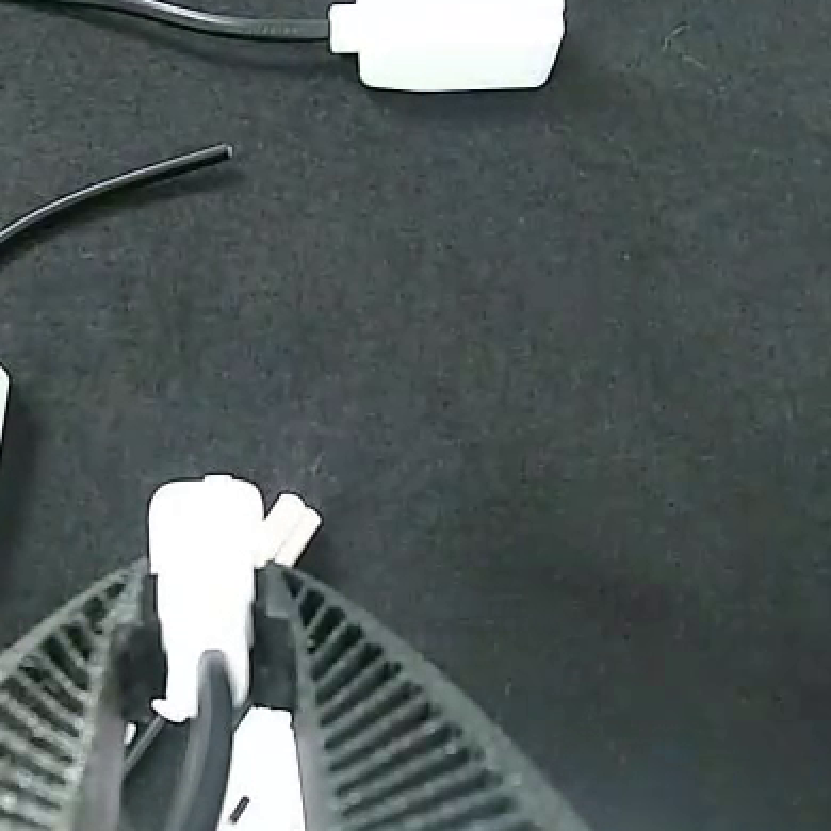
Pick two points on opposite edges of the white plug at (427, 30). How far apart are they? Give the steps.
True size ≈ 5.7 cm
Endpoints: (331, 30), (563, 30)
Apparent size = 563 - 331 = 232 px
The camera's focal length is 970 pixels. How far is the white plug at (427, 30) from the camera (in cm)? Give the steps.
Depth = focal length * true size / apparent size = 970 * 5.7 / 232 = 23.8 cm
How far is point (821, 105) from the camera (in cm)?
24.2
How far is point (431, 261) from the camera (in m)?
0.236
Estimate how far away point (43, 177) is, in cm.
24.9
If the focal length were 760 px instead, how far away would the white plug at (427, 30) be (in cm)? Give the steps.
Depth = focal length * true size / apparent size = 760 * 5.7 / 232 = 18.7 cm
